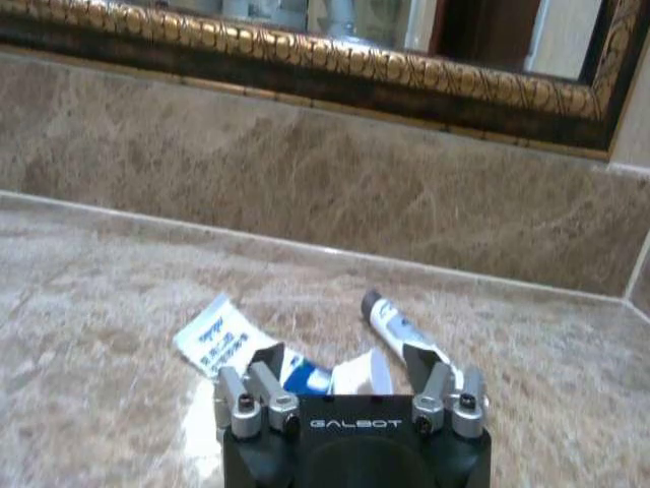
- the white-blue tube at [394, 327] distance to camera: 26 cm
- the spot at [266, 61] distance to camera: 35 cm
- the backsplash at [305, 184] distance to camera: 38 cm
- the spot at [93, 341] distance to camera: 23 cm
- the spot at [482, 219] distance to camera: 38 cm
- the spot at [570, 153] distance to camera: 36 cm
